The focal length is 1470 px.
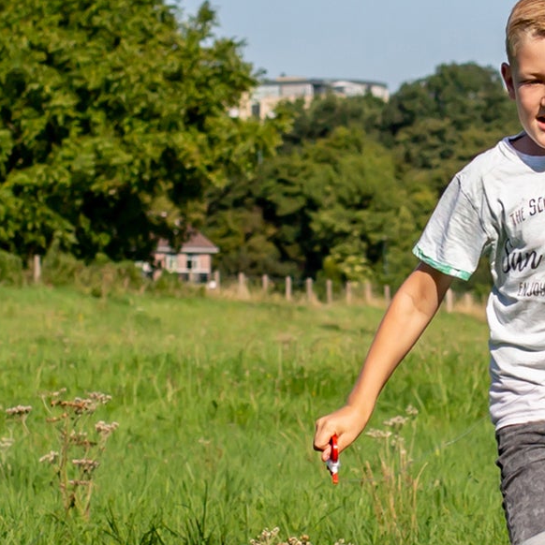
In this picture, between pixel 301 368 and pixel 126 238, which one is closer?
pixel 301 368

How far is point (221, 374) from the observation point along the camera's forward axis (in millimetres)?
12340

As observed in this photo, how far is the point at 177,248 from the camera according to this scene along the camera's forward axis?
174 ft

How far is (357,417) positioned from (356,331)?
76.2ft

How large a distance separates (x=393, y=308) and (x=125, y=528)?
7.93ft

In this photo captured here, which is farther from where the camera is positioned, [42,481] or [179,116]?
[179,116]

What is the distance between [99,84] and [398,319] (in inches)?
1713

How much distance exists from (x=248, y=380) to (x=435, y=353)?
2884mm

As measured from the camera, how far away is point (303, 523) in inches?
244

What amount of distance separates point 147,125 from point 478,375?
36374 mm

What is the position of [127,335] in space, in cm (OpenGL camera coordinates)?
(-184, -81, -1912)

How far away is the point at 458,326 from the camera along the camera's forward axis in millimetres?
31419

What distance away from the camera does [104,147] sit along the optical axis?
45855mm

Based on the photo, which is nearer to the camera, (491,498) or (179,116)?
(491,498)

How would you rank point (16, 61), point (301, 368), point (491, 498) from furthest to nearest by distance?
1. point (16, 61)
2. point (301, 368)
3. point (491, 498)

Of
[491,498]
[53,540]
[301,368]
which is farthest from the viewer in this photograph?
[301,368]

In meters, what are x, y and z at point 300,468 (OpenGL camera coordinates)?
(0.15, -1.05, -7.93)

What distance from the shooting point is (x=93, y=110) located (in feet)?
155

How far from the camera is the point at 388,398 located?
1158 centimetres

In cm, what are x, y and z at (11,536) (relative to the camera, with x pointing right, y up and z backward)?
(-98, -100, -571)

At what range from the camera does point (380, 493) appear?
629 centimetres

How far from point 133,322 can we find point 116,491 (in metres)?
18.9

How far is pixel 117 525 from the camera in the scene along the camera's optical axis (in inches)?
237
